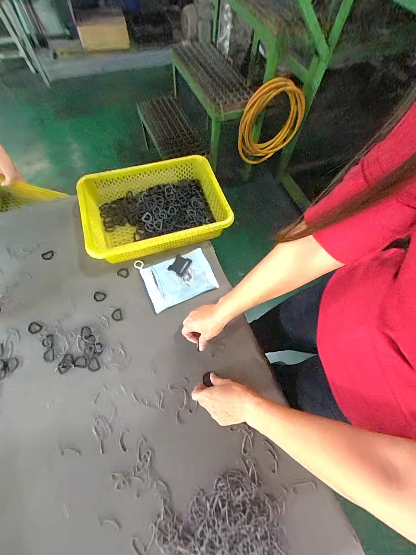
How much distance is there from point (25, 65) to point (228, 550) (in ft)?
9.91

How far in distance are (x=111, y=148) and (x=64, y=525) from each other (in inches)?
81.58

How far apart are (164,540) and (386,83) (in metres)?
2.85

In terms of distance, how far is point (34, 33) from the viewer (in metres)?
1.74

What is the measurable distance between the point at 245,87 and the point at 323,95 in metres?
0.93

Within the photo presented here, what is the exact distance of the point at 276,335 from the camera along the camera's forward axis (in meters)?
0.65

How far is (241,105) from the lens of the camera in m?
1.15

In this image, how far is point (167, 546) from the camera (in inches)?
14.92

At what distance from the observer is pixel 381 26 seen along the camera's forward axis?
1.44 metres

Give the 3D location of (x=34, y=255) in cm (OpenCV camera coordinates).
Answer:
(-44.9, -5.8, 59.4)

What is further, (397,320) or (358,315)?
(358,315)

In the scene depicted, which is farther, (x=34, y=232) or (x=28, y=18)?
(x=28, y=18)

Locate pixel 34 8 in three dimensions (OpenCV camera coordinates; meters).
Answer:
(-1.248, -1.939, 1.649)

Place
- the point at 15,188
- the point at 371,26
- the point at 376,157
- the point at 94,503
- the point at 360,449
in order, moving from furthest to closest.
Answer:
the point at 371,26 → the point at 15,188 → the point at 94,503 → the point at 360,449 → the point at 376,157

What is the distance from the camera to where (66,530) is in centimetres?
38.1

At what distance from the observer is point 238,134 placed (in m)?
1.27

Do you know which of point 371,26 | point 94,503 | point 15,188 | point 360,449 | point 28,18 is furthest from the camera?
point 28,18

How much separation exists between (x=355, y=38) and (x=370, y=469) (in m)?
2.22

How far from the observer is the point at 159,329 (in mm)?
529

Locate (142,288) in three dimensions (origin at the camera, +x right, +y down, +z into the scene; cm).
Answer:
(-16.0, 2.8, 56.0)

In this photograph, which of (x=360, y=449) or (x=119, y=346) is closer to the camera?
(x=360, y=449)

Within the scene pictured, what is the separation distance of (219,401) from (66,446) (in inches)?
11.95

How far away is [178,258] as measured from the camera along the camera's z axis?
0.57 metres
